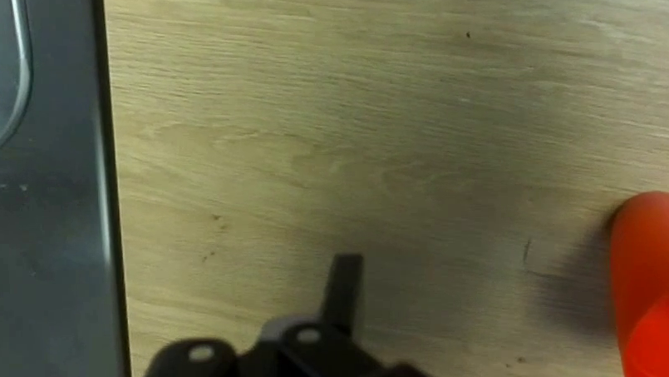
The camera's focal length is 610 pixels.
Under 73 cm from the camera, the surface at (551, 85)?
yes
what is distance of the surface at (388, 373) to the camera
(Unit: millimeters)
roughly 96 mm
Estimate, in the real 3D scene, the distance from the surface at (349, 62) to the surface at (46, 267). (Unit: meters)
roughly 0.292 m
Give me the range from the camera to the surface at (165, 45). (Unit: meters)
roughly 0.395 m
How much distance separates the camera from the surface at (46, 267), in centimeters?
roughly 48.9 cm
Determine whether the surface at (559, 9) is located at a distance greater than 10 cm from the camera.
yes
